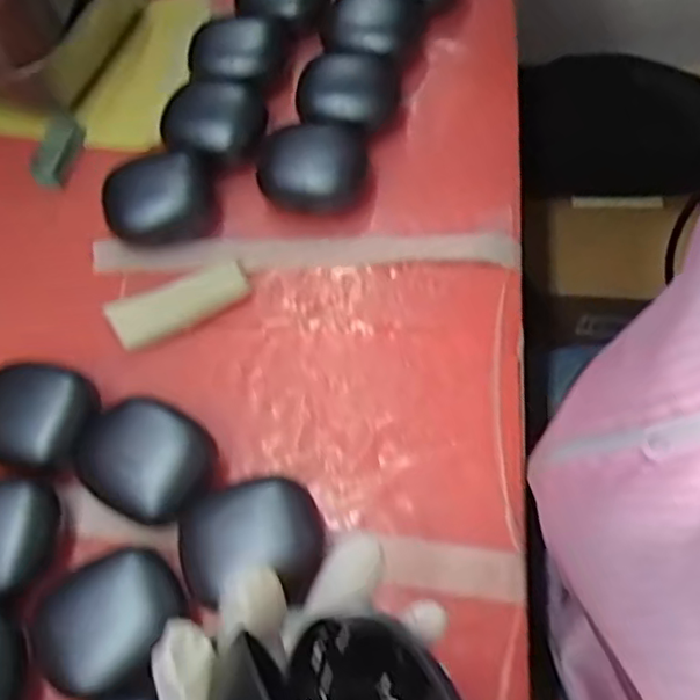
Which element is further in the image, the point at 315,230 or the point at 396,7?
the point at 396,7

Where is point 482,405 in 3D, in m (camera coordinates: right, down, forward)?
(0.060, 0.025, 0.337)

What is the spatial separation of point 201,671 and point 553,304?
0.479m

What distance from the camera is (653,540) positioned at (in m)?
0.203

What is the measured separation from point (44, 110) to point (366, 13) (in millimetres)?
192

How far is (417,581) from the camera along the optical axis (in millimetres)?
302

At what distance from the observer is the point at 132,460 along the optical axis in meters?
0.310

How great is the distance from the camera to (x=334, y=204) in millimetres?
380

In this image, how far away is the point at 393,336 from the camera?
35.6 centimetres

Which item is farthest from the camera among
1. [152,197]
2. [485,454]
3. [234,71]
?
[234,71]

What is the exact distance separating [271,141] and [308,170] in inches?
1.21

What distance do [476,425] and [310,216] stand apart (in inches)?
5.47

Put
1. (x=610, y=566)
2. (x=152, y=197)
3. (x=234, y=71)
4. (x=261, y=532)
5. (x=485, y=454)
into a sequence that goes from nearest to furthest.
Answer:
(x=610, y=566) → (x=261, y=532) → (x=485, y=454) → (x=152, y=197) → (x=234, y=71)

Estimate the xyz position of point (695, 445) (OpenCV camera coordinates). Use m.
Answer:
(0.098, 0.027, 0.209)

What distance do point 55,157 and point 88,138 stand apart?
0.025 meters

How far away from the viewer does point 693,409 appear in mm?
212

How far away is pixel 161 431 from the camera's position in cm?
31.6

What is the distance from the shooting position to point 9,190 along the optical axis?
0.413 metres

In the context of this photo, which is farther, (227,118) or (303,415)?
(227,118)

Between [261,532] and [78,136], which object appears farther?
[78,136]

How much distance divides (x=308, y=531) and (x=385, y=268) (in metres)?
0.138

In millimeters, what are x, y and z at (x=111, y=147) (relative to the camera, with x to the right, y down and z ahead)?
(-135, -114, 420)

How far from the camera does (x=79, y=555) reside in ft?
1.052
